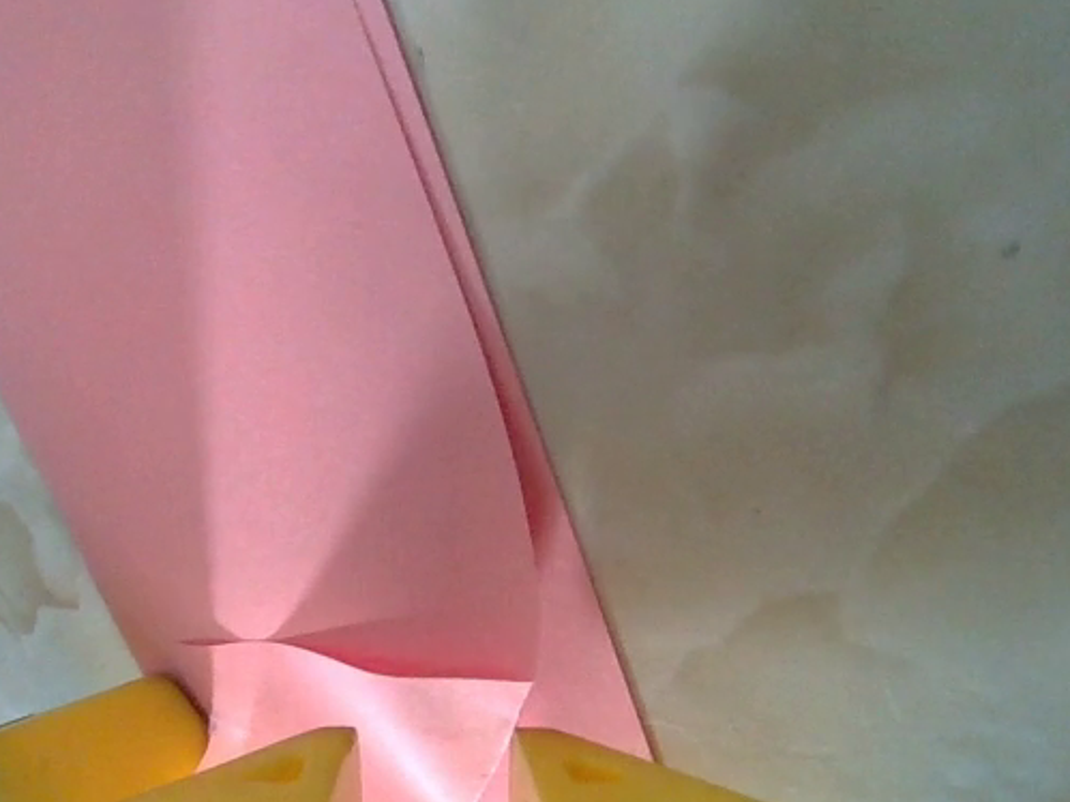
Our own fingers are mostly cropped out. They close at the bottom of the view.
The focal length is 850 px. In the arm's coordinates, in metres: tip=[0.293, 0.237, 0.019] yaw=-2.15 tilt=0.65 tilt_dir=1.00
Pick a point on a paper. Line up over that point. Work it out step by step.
Paper: at (198, 314)
Going straight down, the gripper lands at: (493, 710)
Gap right in the image ≈ -0.045 m
Gap up in the image ≈ 0.042 m
Image right, in the arm's axes = (cos(yaw), sin(yaw)) = (cos(-2.15), sin(-2.15)) = (-0.547, -0.837)
Image up, in the arm's axes = (-sin(yaw), cos(yaw)) = (0.837, -0.547)
Move = gap right × image right + gap up × image up = -0.045 × (-0.547, -0.837) + 0.042 × (0.837, -0.547) = (0.060, 0.015) m
Goal = tip + move = (0.293, 0.237) + (0.060, 0.015) = (0.353, 0.252) m
Distance to move = √(0.060² + 0.015²) = 0.062 m
Lined up already (within 0.02 m)? 0.062 ≥ 0.02, so no
